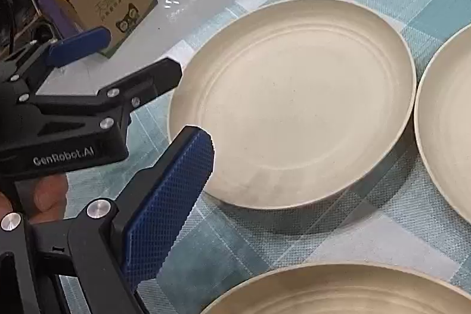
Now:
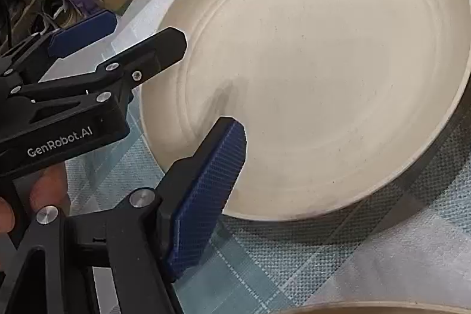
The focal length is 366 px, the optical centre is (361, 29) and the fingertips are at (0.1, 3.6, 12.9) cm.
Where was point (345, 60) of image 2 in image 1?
[324, 110]
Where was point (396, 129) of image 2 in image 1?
[358, 157]
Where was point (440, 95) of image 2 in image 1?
[387, 136]
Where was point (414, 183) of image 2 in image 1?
[369, 193]
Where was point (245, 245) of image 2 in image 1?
[244, 235]
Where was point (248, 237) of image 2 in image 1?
[248, 230]
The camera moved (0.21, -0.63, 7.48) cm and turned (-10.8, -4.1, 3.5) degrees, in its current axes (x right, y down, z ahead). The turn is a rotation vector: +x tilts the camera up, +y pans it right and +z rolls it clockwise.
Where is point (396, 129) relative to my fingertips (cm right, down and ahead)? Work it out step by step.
Same point in image 1: (358, 157)
Lens distortion: too large to triangulate
Depth ≈ 15.0 cm
Right of the camera = (x - centre x) * depth / focal length = (396 - 361) * 15.0 / 366 = 1.4 cm
Down from the camera = (y - centre y) * depth / focal length = (129 - 29) * 15.0 / 366 = 4.1 cm
From the fingertips = (right, down, depth) - fingertips = (1.4, 4.1, 15.0) - (0.1, 3.6, 12.9) = (1.3, 0.5, 2.1) cm
If I closed now, would that point be between the fingertips? no
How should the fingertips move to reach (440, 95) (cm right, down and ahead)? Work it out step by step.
Same point in image 1: (387, 136)
Lens distortion: too large to triangulate
Depth ≈ 14.4 cm
Right of the camera = (x - centre x) * depth / focal length = (440 - 361) * 14.4 / 366 = 3.1 cm
Down from the camera = (y - centre y) * depth / focal length = (95 - 29) * 14.4 / 366 = 2.6 cm
From the fingertips = (right, down, depth) - fingertips = (3.1, 2.6, 14.4) - (0.1, 3.6, 12.9) = (3.0, -1.0, 1.5) cm
If I closed now, would that point be between the fingertips? no
